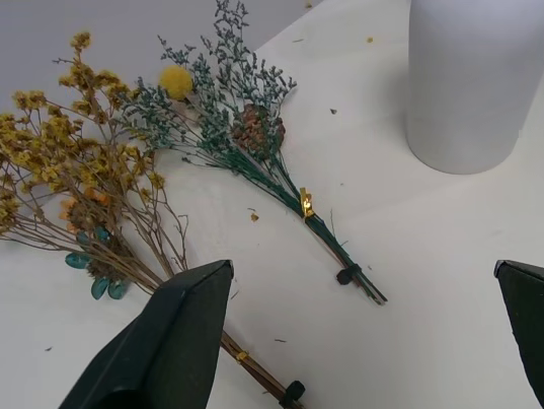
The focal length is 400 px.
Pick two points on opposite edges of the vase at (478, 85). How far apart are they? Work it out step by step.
Actual size ≈ 7.1 cm
Edge pixels: (409, 83), (536, 88)
Apparent size = √((536 - 409)² + (88 - 83)²) = 127 px
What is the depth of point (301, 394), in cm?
21.5
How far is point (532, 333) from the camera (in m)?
0.087
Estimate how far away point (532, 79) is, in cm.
22.0
